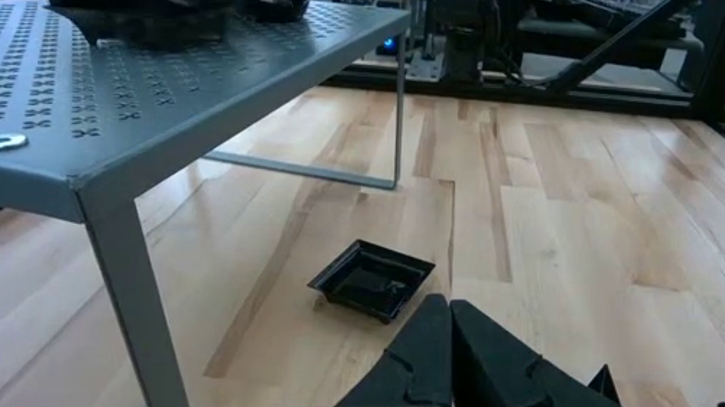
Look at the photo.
distance from fingertips to the lone square dish seen at (371,280) - 215 mm.
